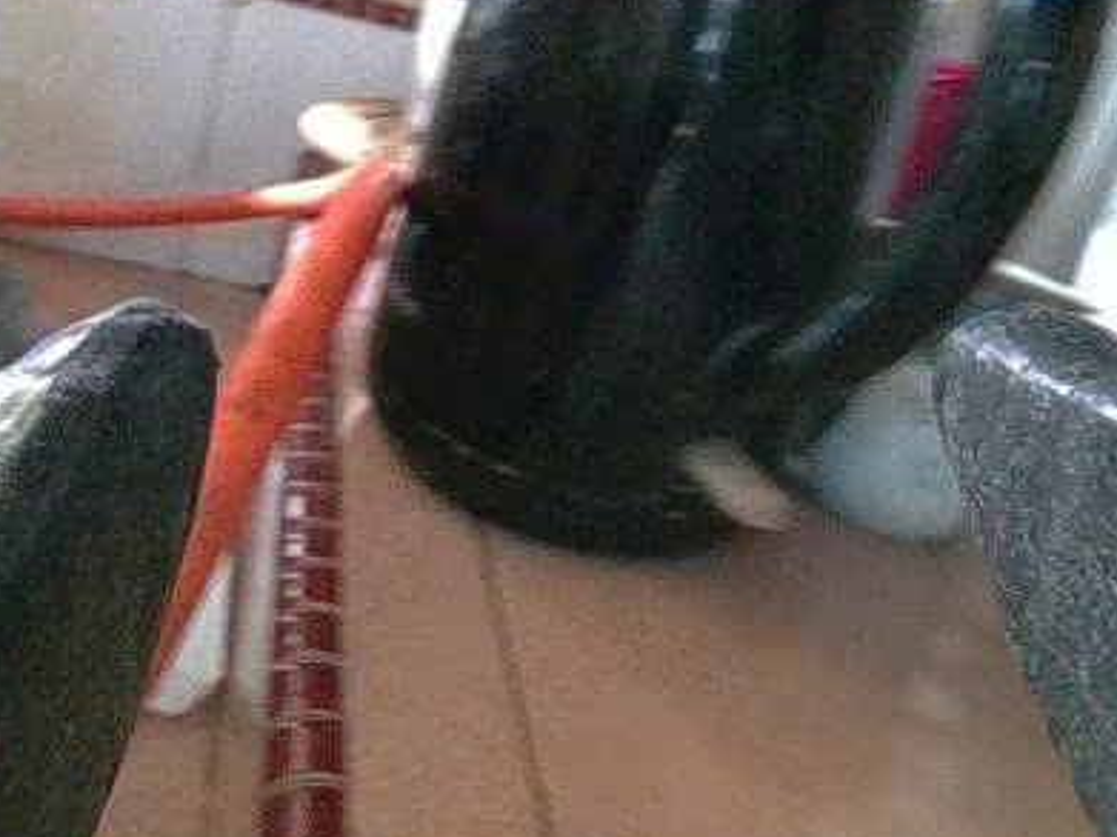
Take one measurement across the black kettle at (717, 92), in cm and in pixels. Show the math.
Actual size ≈ 16.9 cm
Edges: (466, 13), (1033, 192)
Size in the image = sqrt((1033 - 466)^2 + (192 - 13)^2) = 595 px
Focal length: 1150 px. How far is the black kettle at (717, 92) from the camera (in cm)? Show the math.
Distance from the camera = focal length * actual size / size in the image = 1150 * 16.9 / 595 = 32.7 cm
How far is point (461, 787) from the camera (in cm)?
24.5
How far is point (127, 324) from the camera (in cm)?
8.7
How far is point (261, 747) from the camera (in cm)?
24.4
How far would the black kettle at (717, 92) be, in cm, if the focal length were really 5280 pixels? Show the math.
Distance from the camera = focal length * actual size / size in the image = 5280 * 16.9 / 595 = 150.0 cm
